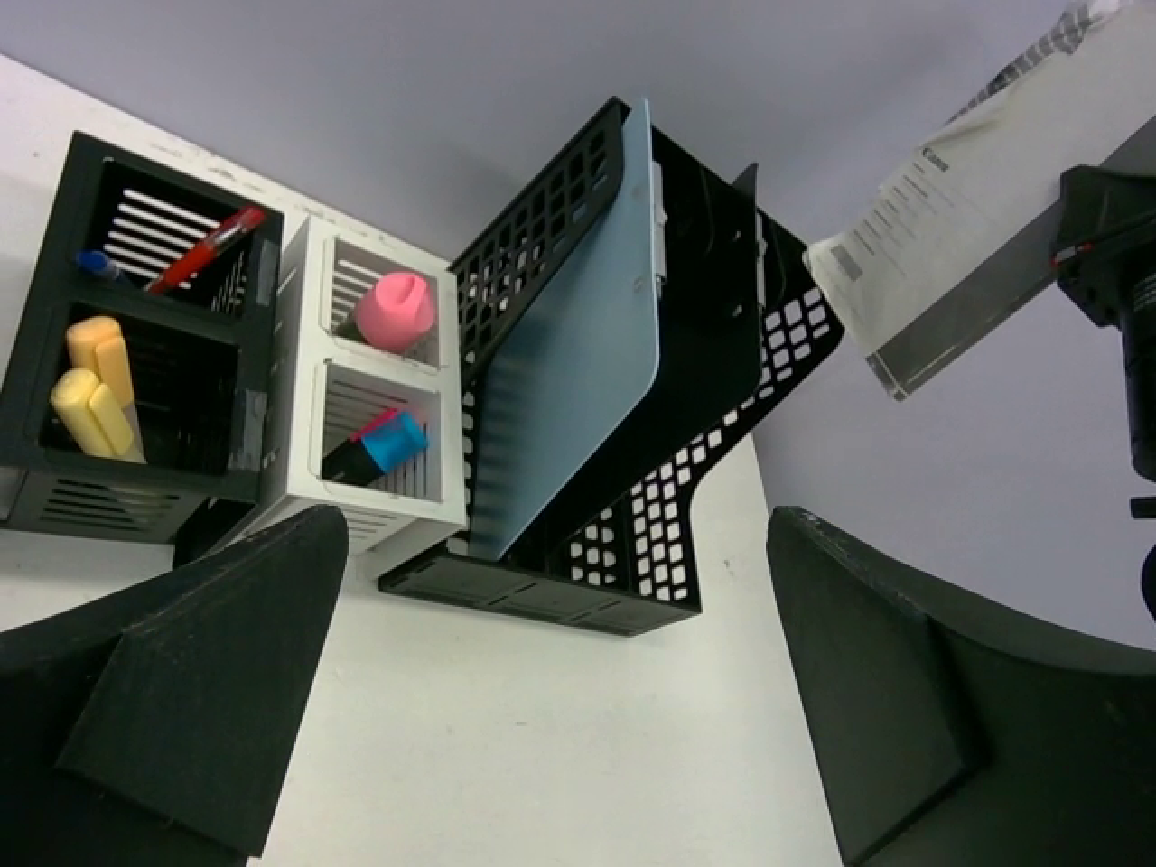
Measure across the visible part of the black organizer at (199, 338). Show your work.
True size ≈ 20.2 cm
Edges: (113, 537), (174, 172)
Size in the image = √((174 − 113)² + (537 − 172)²) = 370 px
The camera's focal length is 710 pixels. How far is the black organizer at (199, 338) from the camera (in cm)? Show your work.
Distance = focal length × true size / size in the image = 710 × 20.2 / 370 = 38.8 cm
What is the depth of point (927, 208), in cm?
47.0
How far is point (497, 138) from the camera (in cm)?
57.3
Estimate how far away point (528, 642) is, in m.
0.568
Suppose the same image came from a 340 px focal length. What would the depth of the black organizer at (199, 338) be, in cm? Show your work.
Distance = focal length × true size / size in the image = 340 × 20.2 / 370 = 18.6 cm
